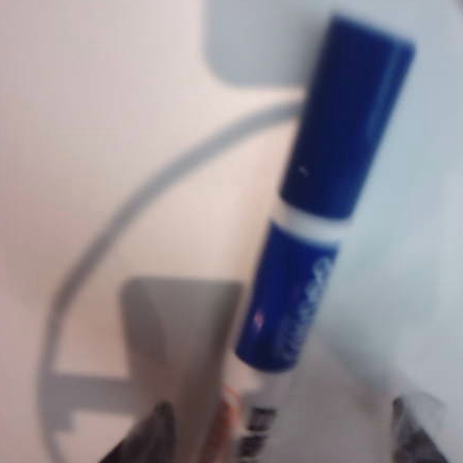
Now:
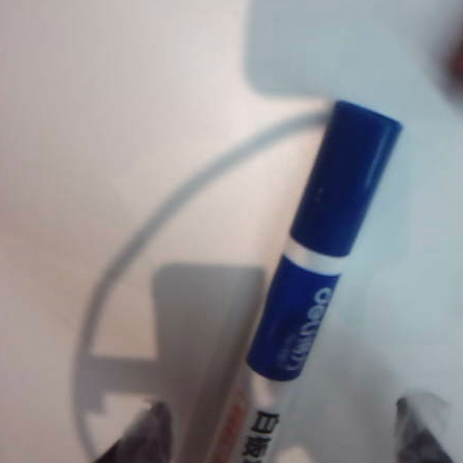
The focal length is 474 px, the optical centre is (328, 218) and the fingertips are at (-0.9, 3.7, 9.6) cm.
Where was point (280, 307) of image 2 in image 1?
[268, 288]
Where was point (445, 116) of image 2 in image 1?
out of view
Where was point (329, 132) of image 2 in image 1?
[324, 58]
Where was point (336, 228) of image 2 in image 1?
[335, 182]
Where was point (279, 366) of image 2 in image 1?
[275, 354]
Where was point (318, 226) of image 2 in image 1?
[314, 182]
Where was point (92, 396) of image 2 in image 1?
[59, 414]
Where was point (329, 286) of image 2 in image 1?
[328, 256]
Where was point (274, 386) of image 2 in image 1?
[269, 378]
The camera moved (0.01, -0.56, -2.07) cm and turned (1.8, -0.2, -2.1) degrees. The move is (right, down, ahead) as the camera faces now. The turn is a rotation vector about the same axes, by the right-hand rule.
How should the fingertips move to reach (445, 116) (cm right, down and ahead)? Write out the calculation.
Same point in image 1: out of view, so can't triangulate
Depth by eye ~ 10.4 cm
Right of the camera = (x - centre x) * depth / focal length = (445 - 328) * 10.4 / 474 = 2.6 cm
Down from the camera = (y - centre y) * depth / focal length = (116 - 218) * 10.4 / 474 = -2.2 cm
From the fingertips = (right, down, depth) - fingertips = (2.6, -2.2, 10.4) - (-0.9, 3.7, 9.6) = (3.5, -5.9, 0.8) cm
Between the fingers? no
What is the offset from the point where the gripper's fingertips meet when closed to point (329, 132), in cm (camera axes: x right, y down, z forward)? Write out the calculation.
Same point in image 1: (324, 58)
Lens distortion: small
Without the rotation = (324, 58) rotated by (-1.8, 0.2, 2.1) degrees = (331, 74)
Disparity in y = 74 - 132 = -58 px
Pixels from centre = 74 - 218 = -144 px
Depth = (focal length * move down - pixels from centre * move ahead) / disparity = (474 * (-0.56) - (-144) * (-2.07)) / (-58) = (-265.44 - 298.08) / (-58) = -563.52 / (-58) = 9.7 cm
Right of the camera = (x - centre x) * depth / focal length = (329 - 328) * 9.7 / 474 = 0.0 cm
Down from the camera = (y - centre y) * depth / focal length = (132 - 218) * 9.7 / 474 = -1.8 cm
From the fingertips = (right, down, depth) - fingertips = (0.0, -1.8, 9.7) - (-0.9, 3.7, 9.6) = (0.9, -5.5, 0.1) cm
Between the fingers? no
